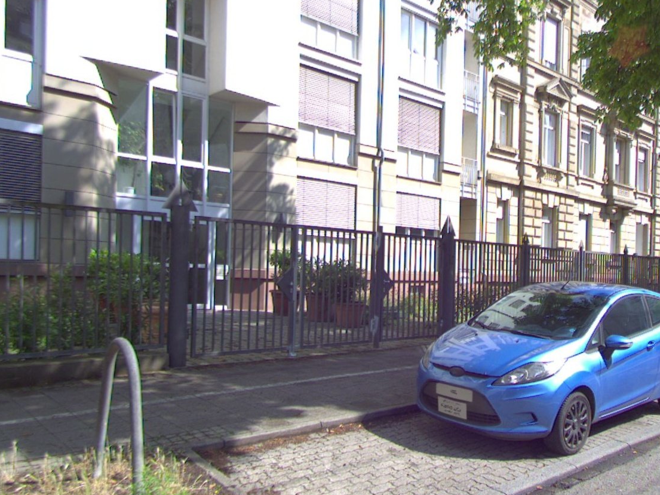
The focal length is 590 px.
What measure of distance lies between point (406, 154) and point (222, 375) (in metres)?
13.1

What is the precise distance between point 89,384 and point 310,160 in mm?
10606

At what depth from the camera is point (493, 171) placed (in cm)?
2160

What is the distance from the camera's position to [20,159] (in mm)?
12396

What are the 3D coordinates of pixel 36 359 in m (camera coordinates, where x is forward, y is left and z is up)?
(7.16, 3.36, -1.25)

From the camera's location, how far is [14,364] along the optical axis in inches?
267

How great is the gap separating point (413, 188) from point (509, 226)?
5463 mm

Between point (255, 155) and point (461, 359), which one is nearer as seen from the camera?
point (461, 359)

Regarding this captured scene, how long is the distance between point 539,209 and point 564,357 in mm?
19283

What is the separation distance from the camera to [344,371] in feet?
25.9

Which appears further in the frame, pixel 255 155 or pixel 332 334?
pixel 255 155

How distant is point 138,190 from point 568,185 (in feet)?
57.6

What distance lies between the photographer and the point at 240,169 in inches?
620

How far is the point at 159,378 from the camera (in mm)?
7215

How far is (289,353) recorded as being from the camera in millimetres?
9065

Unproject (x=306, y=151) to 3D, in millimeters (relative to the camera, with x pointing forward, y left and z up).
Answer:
(16766, 622, 2560)

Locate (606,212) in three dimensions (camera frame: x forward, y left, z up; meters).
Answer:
(27.01, -13.09, 1.60)

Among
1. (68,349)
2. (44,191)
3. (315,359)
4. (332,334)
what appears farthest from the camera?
(44,191)

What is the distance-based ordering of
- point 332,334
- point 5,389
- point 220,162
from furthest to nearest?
point 220,162 > point 332,334 > point 5,389

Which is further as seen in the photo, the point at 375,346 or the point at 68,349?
the point at 375,346

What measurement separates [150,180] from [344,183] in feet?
18.0

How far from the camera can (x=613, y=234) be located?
28.4 m

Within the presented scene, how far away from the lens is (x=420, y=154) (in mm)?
19539
